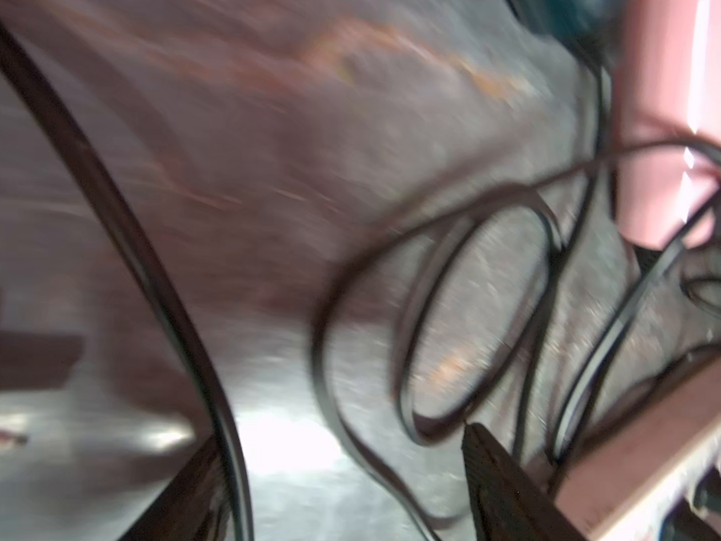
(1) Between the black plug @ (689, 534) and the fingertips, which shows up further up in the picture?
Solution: In the picture, the fingertips appear further up.
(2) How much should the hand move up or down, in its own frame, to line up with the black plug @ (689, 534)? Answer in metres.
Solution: The TCP, moving up or down in the gripper frame to center on the black plug @ (689, 534), needs to go 0.132 metres down.
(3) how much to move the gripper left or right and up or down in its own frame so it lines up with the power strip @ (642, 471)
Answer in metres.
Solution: It's 0.158 metres right and 0.093 metres down in the gripper's frame.
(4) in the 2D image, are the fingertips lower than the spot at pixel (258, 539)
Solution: No.
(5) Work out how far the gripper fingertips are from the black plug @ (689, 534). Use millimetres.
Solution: About 236 millimetres.
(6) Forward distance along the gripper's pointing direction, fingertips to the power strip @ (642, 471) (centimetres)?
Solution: It's 5.0 centimetres.
